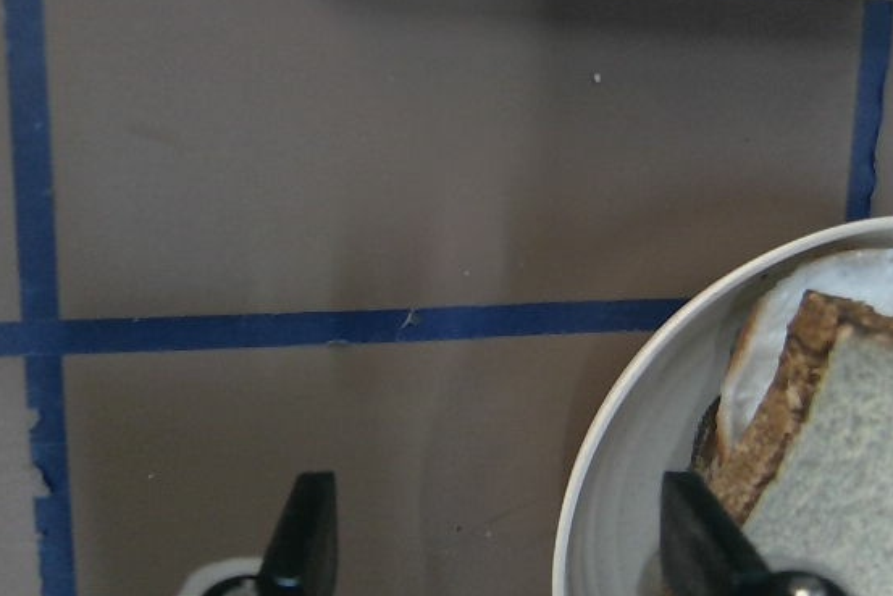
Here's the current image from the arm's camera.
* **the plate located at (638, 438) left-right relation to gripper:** Right
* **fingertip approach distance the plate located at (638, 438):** 2.3 inches
